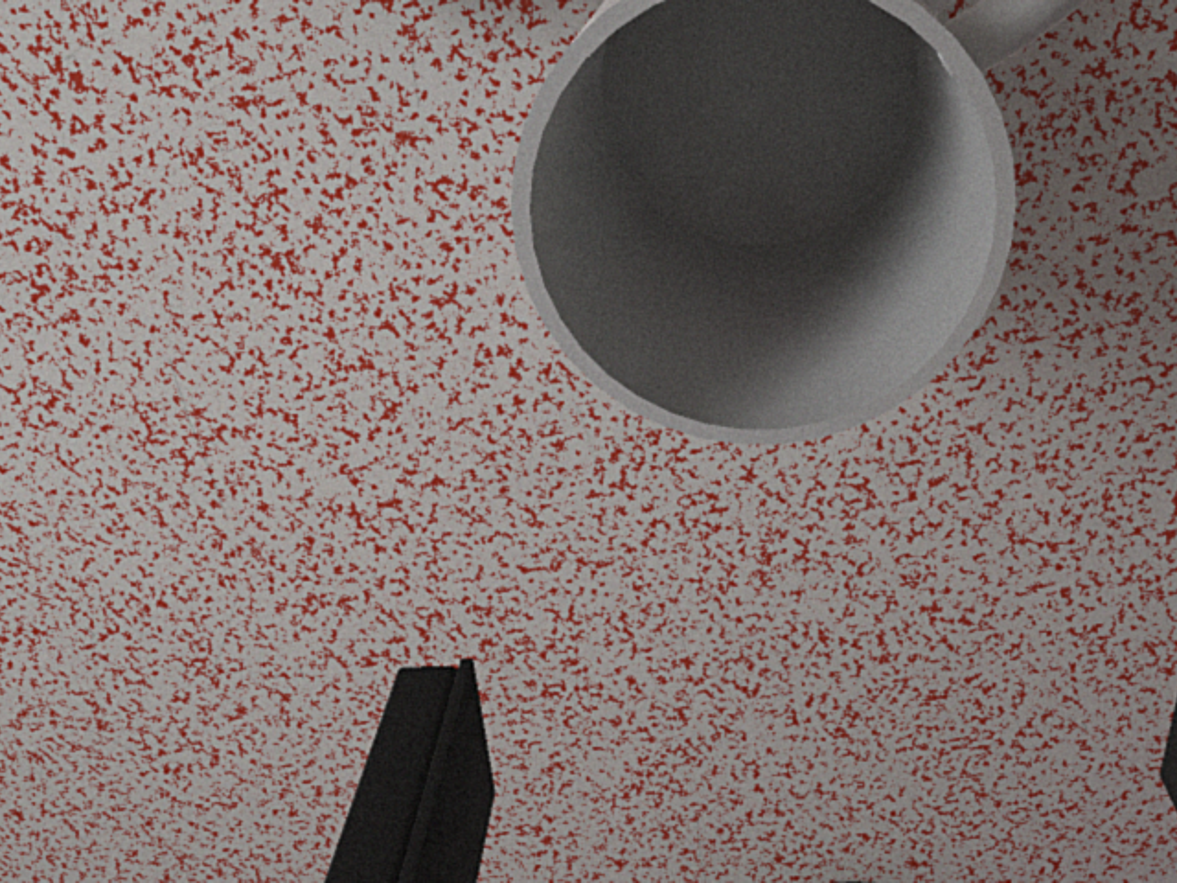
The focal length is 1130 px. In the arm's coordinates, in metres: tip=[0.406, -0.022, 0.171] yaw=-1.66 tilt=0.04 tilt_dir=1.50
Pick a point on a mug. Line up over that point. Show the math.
Mug: pixel (769, 205)
Spot straight below the gripper: (783, 169)
Offset right in the image ≈ -0.003 m
Offset up in the image ≈ -0.008 m
Image right, in the arm's axes = (cos(yaw), sin(yaw)) = (cos(-1.66), sin(-1.66)) = (-0.089, -0.996)
Image up, in the arm's axes = (-sin(yaw), cos(yaw)) = (0.996, -0.089)
Move = offset right · image right + offset up · image up = -0.003 · (-0.089, -0.996) + (-0.008) · (0.996, -0.089) = (-0.008, 0.004) m
Goal = tip + move = (0.406, -0.022) + (-0.008, 0.004) = (0.398, -0.018) m
Distance to move = √((-0.008)² + 0.004²) = 0.009 m
Lined up before moving (within 0.02 m)? 0.009 < 0.02, so yes
